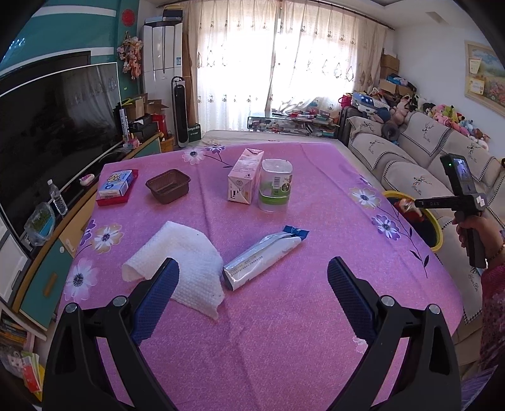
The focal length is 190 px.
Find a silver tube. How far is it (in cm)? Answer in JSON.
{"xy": [265, 256], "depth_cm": 21.6}
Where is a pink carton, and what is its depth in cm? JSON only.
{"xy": [244, 180], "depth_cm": 29.4}
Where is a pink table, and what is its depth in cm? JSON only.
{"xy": [284, 332], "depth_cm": 16.5}
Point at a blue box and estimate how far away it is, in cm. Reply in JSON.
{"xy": [115, 186], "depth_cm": 30.3}
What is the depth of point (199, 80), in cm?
229.1
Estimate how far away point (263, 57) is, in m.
2.103
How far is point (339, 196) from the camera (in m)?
0.356
